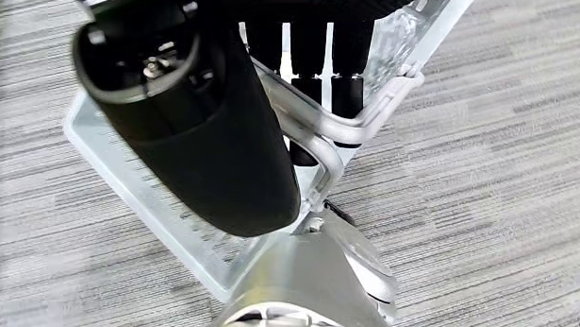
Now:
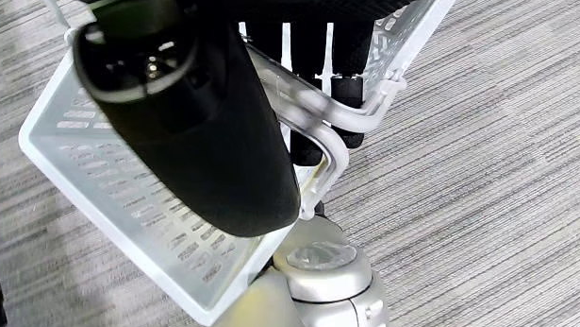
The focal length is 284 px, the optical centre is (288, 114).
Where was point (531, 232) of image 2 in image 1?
[403, 294]
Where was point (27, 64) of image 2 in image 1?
[10, 48]
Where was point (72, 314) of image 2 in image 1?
out of view
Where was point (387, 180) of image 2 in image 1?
hidden
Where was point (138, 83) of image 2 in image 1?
on the gripper
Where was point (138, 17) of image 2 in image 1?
on the gripper
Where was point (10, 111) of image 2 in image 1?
out of view
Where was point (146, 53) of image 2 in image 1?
on the gripper
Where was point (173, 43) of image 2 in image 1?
on the gripper
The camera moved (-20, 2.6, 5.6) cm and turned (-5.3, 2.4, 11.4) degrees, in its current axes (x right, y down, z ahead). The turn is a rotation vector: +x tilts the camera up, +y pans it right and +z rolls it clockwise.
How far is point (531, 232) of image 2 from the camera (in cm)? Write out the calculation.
Same point in image 1: (403, 294)
Lens distortion: small
Without the rotation = (403, 294) rotated by (5.3, -2.4, -11.4) degrees = (413, 234)
Shift in x = 413 - 531 = -118 px
Pixels from centre = 413 - 288 = 125 px
Depth = (focal length * move right - pixels from centre * move ahead) / shift = (284 * (-20) - 125 * 5.6) / (-118) = (-5680 - 700) / (-118) = -6380 / (-118) = 54.1 cm
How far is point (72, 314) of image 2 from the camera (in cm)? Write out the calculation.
Same point in image 1: out of view, so can't triangulate
Estimated depth: about 54.4 cm
